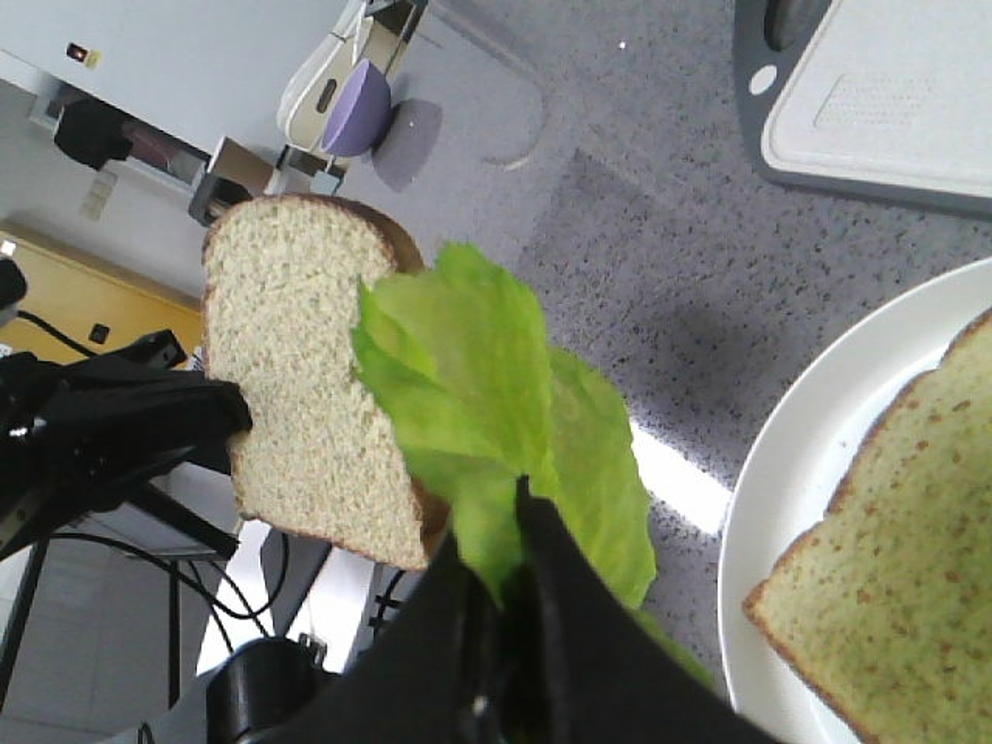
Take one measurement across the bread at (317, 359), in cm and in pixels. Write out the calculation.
Real size ≈ 13.8 cm
Opposite edges: (303, 195), (334, 543)
Apparent size = √((334 - 303)² + (543 - 195)²) = 349 px
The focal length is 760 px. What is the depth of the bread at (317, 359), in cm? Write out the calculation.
Depth = focal length × real size / apparent size = 760 × 13.8 / 349 = 30.1 cm
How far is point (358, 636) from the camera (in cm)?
52.9
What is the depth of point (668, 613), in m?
0.309
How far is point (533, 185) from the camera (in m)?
0.567
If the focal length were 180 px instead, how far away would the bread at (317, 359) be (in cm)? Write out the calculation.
Depth = focal length × real size / apparent size = 180 × 13.8 / 349 = 7.1 cm
